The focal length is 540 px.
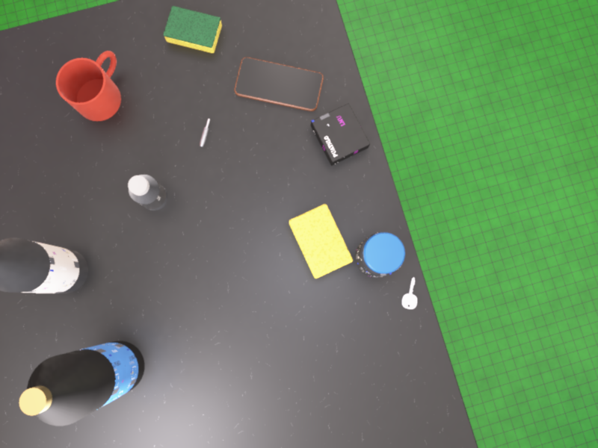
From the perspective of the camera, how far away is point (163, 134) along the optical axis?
97.9 centimetres

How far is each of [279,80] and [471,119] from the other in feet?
3.59

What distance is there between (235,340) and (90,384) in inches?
11.40

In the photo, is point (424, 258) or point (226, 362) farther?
point (424, 258)

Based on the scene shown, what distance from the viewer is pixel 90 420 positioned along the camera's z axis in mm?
910

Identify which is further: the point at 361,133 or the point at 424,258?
the point at 424,258

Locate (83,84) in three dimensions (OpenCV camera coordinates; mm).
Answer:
(-389, -253, 982)

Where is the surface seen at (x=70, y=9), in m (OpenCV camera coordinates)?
(-0.800, -0.753, 1.910)

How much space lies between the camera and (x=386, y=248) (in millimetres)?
852

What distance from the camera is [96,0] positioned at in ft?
6.29

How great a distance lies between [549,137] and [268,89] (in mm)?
1277

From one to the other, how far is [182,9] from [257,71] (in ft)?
0.57

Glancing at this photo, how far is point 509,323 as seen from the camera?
1.79m

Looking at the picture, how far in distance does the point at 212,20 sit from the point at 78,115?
29.5 centimetres

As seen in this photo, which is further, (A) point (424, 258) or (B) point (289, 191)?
(A) point (424, 258)

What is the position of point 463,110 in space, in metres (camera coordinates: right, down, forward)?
(0.567, -0.394, 1.883)

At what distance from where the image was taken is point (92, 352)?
75.5cm

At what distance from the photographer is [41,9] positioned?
1.91m

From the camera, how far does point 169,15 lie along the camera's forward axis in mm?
982

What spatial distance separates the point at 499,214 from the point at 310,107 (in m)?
1.09

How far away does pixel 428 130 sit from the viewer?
1871 mm
